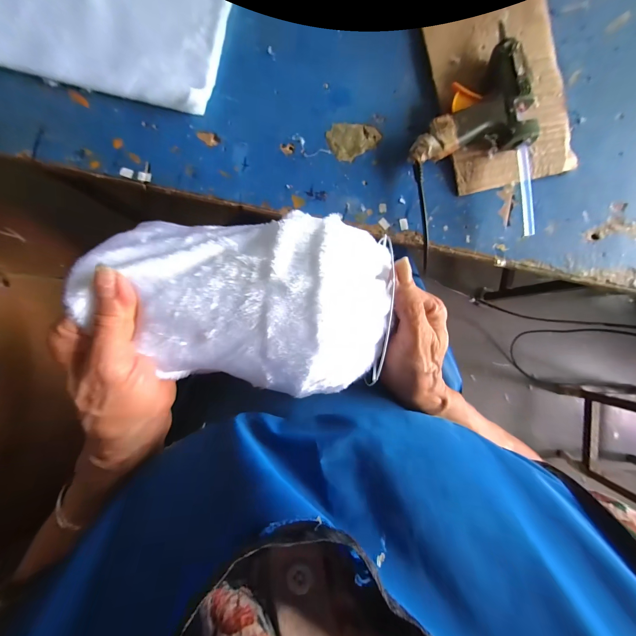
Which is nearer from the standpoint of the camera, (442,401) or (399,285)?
(399,285)

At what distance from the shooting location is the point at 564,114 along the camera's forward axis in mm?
307

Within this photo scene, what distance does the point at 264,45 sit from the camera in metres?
0.30

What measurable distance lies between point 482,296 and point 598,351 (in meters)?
0.49

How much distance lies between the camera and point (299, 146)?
0.30m

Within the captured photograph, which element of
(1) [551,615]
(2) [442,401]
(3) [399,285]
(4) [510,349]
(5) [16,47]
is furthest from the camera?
(4) [510,349]

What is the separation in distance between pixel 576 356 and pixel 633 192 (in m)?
1.07

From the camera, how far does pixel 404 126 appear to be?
30.3 cm

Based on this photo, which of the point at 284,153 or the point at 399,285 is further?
the point at 284,153

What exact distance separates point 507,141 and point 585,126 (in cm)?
12.6

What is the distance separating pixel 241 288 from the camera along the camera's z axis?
169 mm

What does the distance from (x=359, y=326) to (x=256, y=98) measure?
0.926 feet

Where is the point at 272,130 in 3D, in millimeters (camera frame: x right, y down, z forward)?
(-49, -203, 298)

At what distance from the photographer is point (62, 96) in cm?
28.5

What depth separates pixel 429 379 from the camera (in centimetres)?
20.5

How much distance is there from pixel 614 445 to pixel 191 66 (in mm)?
1596

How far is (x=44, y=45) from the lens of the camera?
0.28m

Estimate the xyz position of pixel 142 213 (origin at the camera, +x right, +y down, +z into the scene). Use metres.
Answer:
(-0.589, -0.350, 0.924)

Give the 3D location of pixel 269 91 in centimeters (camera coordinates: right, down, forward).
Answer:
(-5.3, -24.5, 29.8)

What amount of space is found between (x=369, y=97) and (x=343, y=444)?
34.9 centimetres

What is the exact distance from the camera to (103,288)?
0.15m

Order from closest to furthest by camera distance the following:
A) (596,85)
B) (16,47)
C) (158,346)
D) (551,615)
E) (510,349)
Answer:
(551,615), (158,346), (16,47), (596,85), (510,349)

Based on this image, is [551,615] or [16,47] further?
[16,47]
